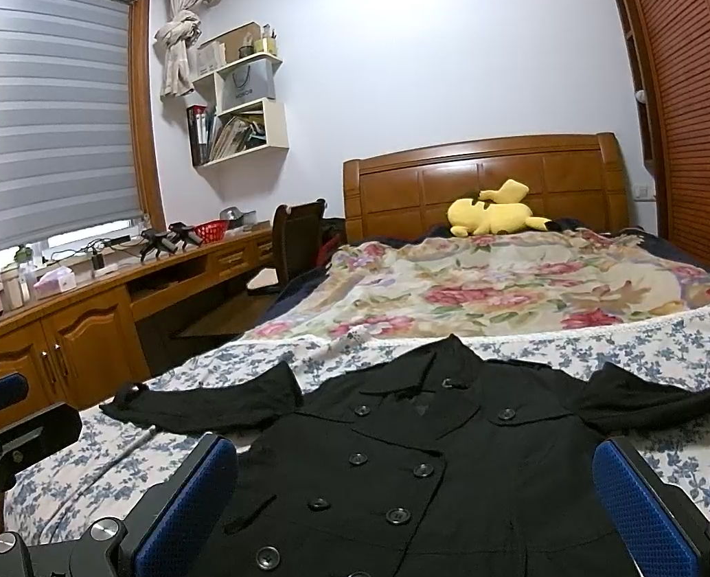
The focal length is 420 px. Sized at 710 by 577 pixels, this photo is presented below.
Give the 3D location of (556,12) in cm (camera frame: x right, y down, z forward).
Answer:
(87.6, -131.7, 160.8)

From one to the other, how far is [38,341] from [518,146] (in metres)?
1.97

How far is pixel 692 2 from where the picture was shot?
642 millimetres

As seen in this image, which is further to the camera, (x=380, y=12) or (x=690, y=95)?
(x=380, y=12)

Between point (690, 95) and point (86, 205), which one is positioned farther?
point (86, 205)

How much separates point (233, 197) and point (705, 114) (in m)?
2.26

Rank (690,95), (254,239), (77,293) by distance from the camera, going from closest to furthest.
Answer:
1. (690,95)
2. (77,293)
3. (254,239)

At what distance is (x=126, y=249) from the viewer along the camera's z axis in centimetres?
178.5

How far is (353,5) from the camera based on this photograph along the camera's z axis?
1957 millimetres

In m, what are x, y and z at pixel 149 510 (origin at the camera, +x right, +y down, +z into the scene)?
(-0.044, 0.044, 0.075)

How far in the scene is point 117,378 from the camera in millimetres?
1394

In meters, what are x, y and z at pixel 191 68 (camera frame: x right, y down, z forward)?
(-0.998, -1.295, 2.256)

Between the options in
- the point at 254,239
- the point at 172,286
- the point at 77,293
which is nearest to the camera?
the point at 77,293

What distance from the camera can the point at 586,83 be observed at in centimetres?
163.3

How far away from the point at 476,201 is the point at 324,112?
919 millimetres

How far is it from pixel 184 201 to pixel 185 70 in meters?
0.76

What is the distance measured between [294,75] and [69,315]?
1617mm

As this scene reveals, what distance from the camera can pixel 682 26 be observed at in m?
0.75

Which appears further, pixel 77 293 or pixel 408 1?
pixel 408 1

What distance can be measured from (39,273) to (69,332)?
428 millimetres

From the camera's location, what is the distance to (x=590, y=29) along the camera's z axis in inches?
61.58

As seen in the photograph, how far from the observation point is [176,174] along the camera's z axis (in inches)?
90.46

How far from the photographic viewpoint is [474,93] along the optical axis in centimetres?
184.2
